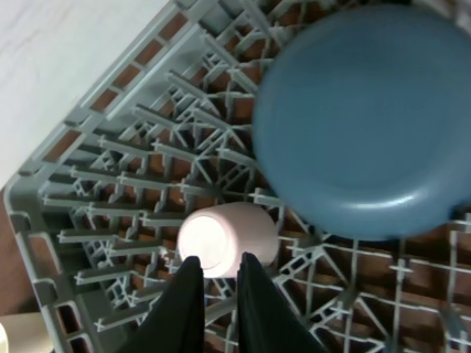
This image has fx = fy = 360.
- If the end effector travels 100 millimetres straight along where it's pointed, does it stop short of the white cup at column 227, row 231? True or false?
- true
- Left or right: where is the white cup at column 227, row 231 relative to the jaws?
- right
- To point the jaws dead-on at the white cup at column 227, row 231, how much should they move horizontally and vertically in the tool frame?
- right 11 millimetres and down 108 millimetres
